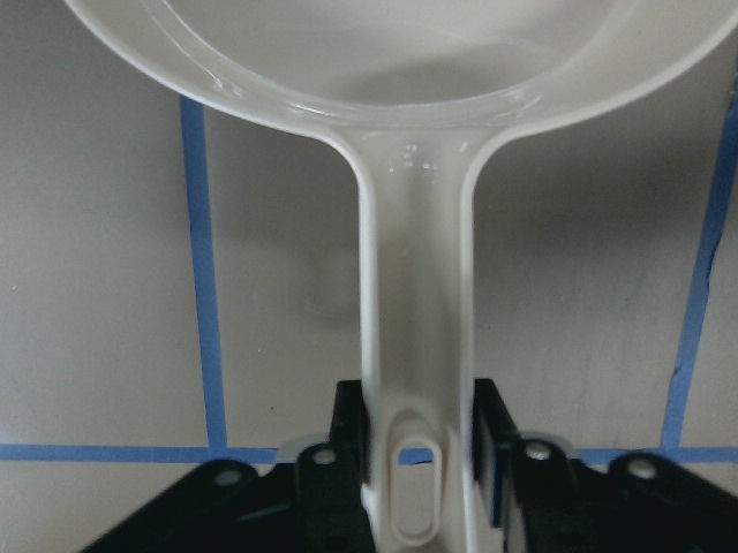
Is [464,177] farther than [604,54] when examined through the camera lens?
No

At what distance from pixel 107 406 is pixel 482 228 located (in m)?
0.207

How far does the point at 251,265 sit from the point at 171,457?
0.382 ft

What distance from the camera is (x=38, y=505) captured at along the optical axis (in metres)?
0.291

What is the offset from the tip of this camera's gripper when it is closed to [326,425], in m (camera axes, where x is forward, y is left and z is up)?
(0.121, 0.038, -0.040)

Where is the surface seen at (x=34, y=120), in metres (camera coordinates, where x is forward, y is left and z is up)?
(0.234, 0.150, 0.068)

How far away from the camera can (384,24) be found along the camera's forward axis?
19.2cm

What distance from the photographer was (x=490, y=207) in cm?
24.8

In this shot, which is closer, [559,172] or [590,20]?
[590,20]

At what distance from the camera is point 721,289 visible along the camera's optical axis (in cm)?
26.2

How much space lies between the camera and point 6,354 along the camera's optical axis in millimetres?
265

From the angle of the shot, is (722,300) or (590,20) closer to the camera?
(590,20)

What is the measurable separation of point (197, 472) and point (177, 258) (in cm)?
16.5

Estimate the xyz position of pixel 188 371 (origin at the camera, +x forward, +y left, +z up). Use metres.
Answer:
(0.269, 0.095, -0.048)

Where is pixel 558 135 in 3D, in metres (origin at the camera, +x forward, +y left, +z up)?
(0.240, -0.080, 0.062)

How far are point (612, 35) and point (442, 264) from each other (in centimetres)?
11.5

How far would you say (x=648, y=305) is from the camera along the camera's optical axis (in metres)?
0.263

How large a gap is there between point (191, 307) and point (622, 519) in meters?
0.211

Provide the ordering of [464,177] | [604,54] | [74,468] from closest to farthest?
[464,177], [604,54], [74,468]

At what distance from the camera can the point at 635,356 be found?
27.1 cm

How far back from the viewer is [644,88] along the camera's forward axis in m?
0.156

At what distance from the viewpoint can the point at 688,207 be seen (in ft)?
0.820

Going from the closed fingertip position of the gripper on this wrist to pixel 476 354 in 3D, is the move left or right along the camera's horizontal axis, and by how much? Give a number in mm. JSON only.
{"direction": "right", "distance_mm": 38}

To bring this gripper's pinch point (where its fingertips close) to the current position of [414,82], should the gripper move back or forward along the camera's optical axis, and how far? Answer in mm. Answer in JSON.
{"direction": "forward", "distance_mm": 36}

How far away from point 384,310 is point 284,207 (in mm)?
119

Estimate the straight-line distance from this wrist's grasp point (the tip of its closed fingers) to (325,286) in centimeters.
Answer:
11.0

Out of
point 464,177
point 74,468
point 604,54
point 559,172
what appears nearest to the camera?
point 464,177
